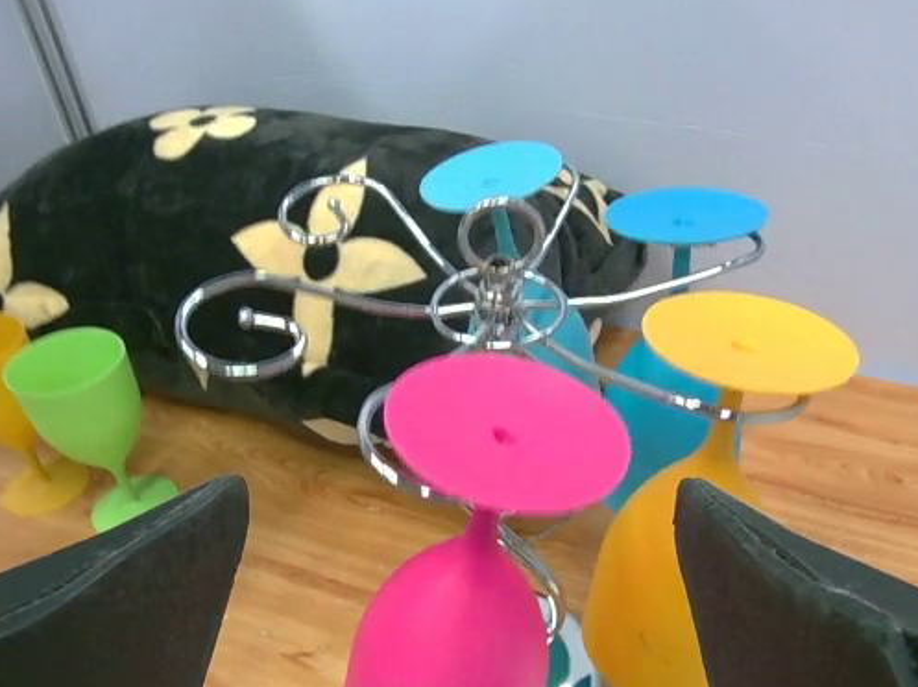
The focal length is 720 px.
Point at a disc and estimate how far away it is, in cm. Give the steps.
Position in the image: (747, 342)
Opposite edges: (644, 322), (857, 365)
Apparent span = √((857 - 644)² + (365 - 322)²) = 217 px
Physical span ≈ 7.4 cm
Depth = focal length · physical span / apparent span = 720 · 7.4 / 217 = 24.6 cm
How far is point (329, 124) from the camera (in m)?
0.663
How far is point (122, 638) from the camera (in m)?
0.101
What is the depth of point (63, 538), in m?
0.618
